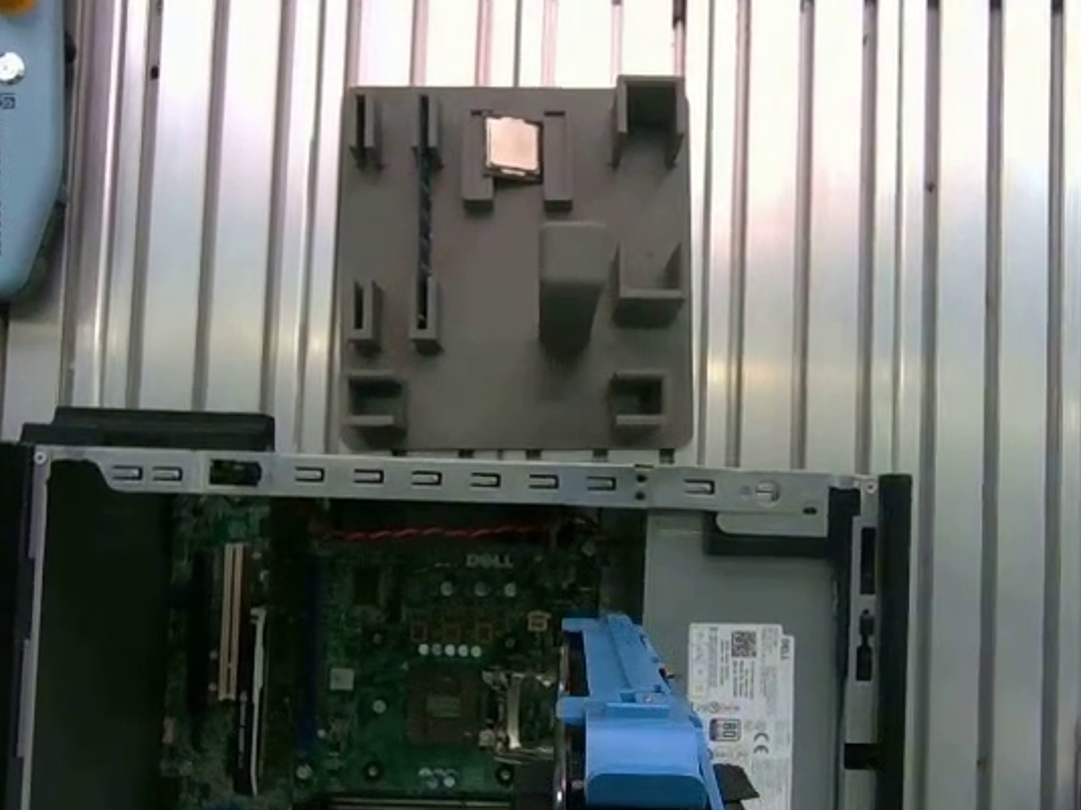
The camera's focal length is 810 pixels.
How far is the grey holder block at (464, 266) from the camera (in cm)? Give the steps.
Actual span ≈ 20.7 cm
Edges: (337, 269), (690, 263)
Span in the image = sqrt((690 - 337)^2 + (269 - 263)^2) = 353 px
Distance = focal length * actual span / span in the image = 810 * 20.7 / 353 = 47.5 cm
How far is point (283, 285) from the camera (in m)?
0.48
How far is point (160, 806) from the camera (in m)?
0.44
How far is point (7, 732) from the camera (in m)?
0.30
